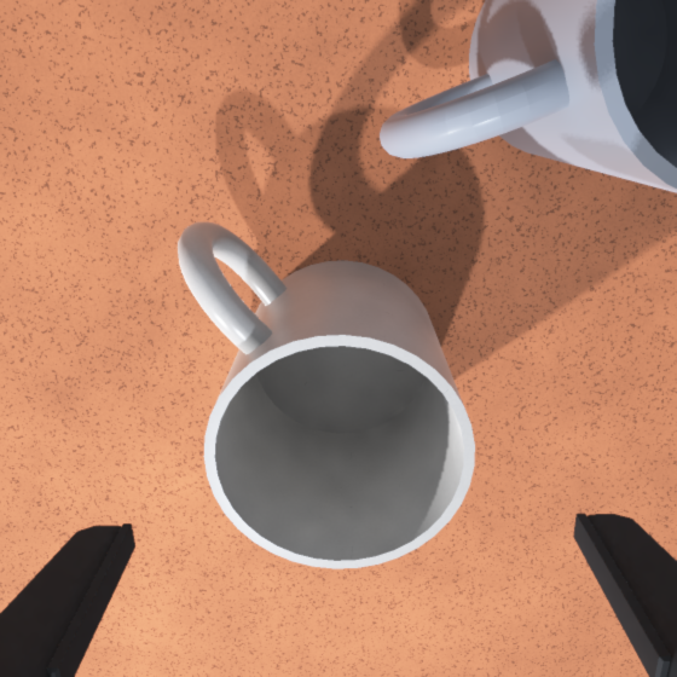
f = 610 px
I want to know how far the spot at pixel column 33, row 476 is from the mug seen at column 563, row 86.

256 millimetres

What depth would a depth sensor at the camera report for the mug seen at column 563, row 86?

119 millimetres

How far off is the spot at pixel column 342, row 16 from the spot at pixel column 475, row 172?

69 millimetres

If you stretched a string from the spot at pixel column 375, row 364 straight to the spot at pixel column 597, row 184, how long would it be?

105 millimetres

